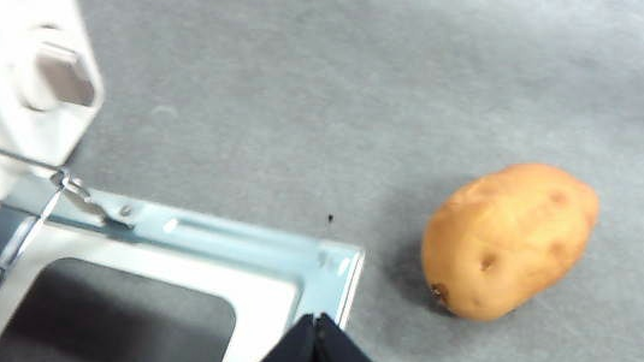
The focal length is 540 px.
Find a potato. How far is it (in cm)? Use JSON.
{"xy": [510, 241], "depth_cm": 24.4}
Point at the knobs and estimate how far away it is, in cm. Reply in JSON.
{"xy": [59, 76], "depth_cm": 23.7}
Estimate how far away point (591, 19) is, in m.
0.409
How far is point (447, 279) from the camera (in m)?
0.253
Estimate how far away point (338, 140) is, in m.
0.334
